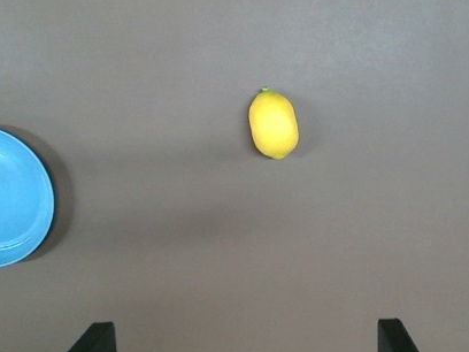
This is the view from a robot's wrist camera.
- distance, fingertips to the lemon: 40.3 centimetres
